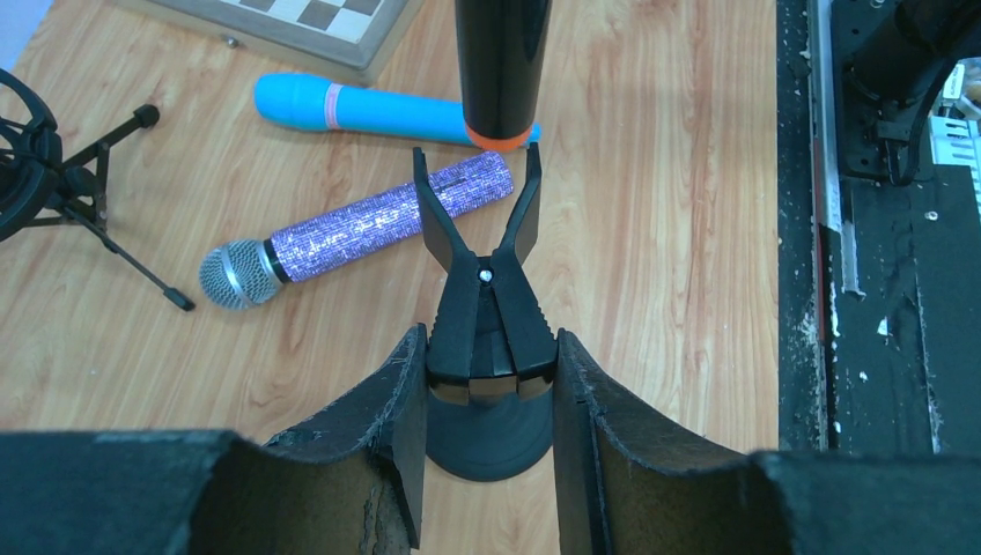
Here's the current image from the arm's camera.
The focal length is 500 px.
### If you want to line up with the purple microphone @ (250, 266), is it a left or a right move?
left

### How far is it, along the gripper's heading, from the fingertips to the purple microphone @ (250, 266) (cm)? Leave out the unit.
14.7

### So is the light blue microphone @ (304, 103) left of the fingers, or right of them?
left

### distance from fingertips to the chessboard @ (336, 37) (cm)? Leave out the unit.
40.1

